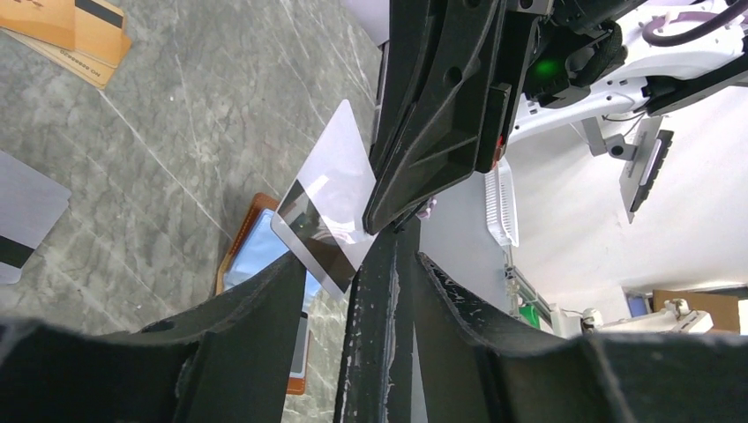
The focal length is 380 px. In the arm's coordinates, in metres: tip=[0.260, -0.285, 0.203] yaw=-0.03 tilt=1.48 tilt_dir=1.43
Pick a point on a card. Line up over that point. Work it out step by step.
Card: pixel (40, 18)
Where the gripper would land: (320, 271)
Offset right in the picture ~ -0.131 m
Offset up in the picture ~ 0.179 m
Picture right, in the arm's axes = (cos(yaw), sin(yaw)) = (cos(-0.03), sin(-0.03)) = (1.000, -0.030)
Picture up, in the arm's axes = (-sin(yaw), cos(yaw)) = (0.030, 1.000)
Move = offset right * picture right + offset up * picture up = -0.131 * (1.000, -0.030) + 0.179 * (0.030, 1.000) = (-0.126, 0.183) m
Goal = tip + move = (0.260, -0.285) + (-0.126, 0.183) = (0.134, -0.102) m
Length of the move = sqrt((-0.126)**2 + 0.183**2) = 0.222 m
Lined up before the move (within 0.02 m)? 0.222 >= 0.02, so no
